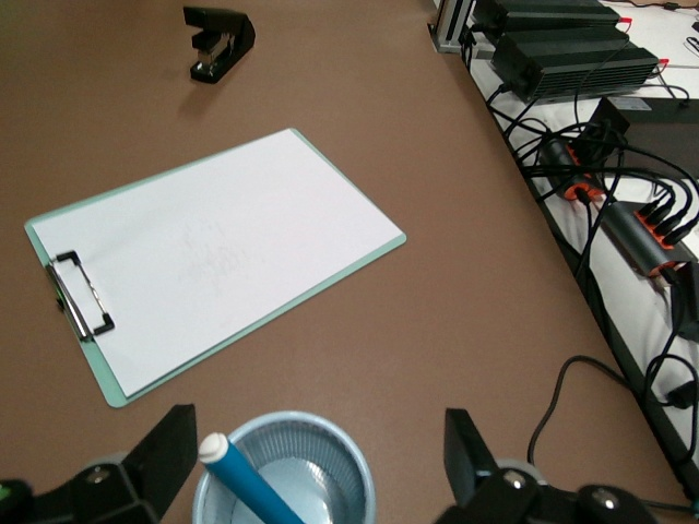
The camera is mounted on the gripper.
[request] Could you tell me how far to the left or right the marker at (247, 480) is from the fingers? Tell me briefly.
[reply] I'd say 4.2 cm left.
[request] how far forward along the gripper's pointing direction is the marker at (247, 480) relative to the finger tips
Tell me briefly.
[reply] 4.2 cm more.
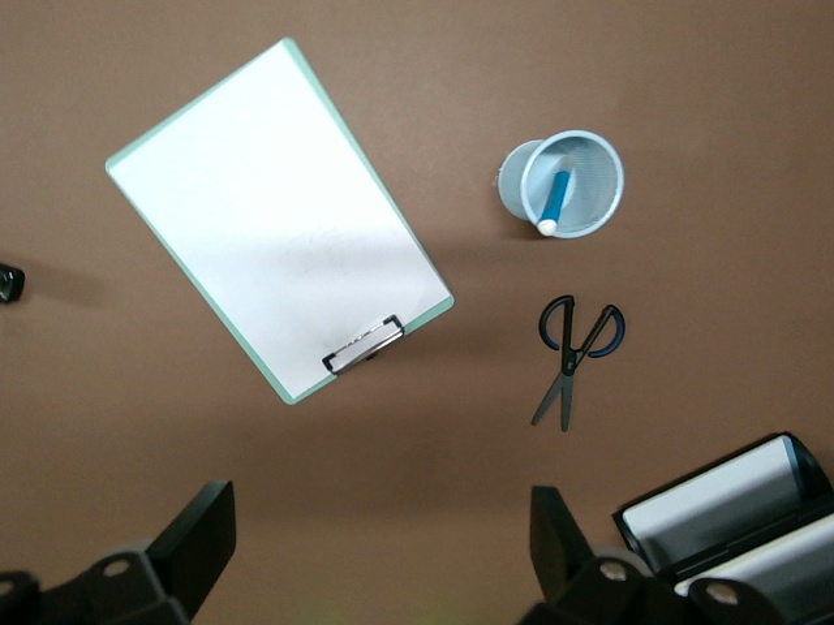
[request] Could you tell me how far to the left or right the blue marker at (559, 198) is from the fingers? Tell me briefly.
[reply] I'd say 13.7 cm right.
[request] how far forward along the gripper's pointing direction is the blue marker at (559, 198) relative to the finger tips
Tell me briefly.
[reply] 29.9 cm more.
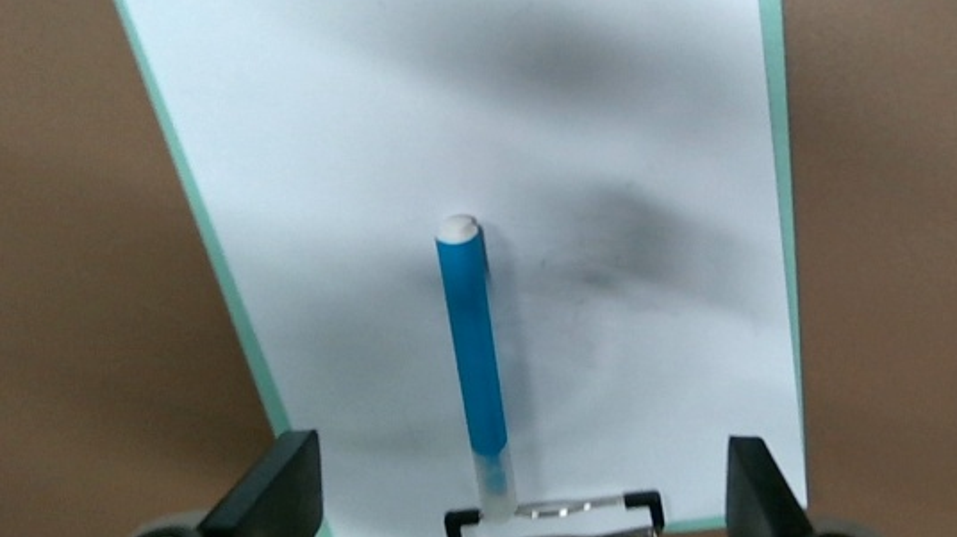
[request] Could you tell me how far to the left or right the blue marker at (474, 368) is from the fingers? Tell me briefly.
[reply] I'd say 2.7 cm left.
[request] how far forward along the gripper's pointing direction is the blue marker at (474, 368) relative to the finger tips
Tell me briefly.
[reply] 10.1 cm more.
